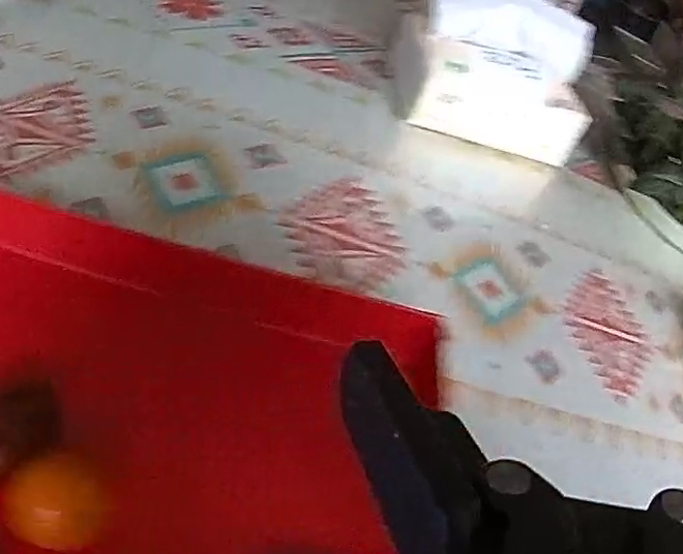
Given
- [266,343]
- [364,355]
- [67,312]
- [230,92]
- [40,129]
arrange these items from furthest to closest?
[230,92] → [40,129] → [266,343] → [67,312] → [364,355]

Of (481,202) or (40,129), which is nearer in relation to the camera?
(40,129)

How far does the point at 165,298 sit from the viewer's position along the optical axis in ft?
0.889

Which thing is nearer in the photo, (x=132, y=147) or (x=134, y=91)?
(x=132, y=147)

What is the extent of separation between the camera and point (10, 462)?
0.587 ft

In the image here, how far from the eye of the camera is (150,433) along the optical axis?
230 millimetres

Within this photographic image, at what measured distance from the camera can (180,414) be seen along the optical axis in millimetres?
240

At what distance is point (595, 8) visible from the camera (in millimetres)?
3482

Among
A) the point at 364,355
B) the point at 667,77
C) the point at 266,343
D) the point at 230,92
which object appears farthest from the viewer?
the point at 667,77

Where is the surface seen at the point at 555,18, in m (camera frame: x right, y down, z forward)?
(0.169, -0.181, 0.430)

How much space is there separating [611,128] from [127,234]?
43.8cm

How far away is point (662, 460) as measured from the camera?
0.326 meters

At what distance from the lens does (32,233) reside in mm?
247

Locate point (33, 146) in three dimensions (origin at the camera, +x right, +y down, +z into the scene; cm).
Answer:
(-16.2, -6.8, 30.4)

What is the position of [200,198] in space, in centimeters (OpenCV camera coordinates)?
(-7.3, -4.1, 32.4)

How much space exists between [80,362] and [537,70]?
37.3 cm

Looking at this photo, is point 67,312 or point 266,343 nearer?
point 67,312

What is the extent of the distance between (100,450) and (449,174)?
29.3cm

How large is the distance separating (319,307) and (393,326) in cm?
3.5

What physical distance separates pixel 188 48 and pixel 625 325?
0.355m

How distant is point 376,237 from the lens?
355mm

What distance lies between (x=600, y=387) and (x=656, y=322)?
9.6 centimetres

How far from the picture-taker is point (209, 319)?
0.274m
